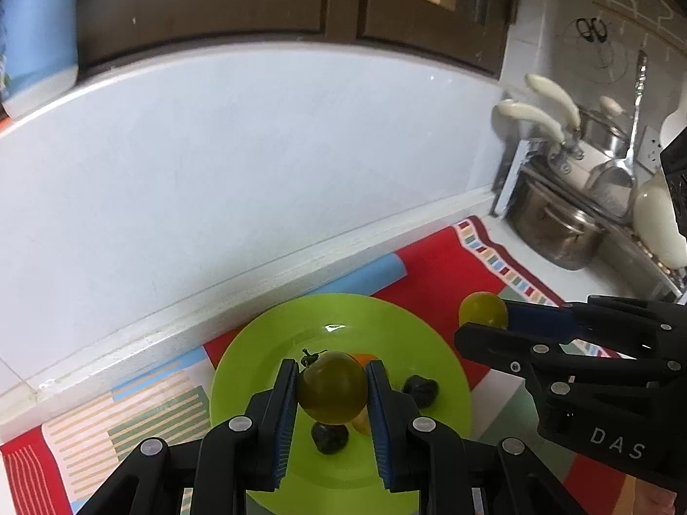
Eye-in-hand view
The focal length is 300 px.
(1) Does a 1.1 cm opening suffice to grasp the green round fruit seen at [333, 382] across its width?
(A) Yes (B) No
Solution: (B) No
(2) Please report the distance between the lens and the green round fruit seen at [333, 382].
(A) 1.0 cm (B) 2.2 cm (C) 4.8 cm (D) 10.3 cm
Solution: (D) 10.3 cm
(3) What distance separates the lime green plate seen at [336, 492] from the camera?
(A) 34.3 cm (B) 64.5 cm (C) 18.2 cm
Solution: (C) 18.2 cm
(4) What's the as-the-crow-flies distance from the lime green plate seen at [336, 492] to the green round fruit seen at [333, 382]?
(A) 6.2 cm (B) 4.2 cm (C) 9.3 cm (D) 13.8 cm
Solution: (D) 13.8 cm
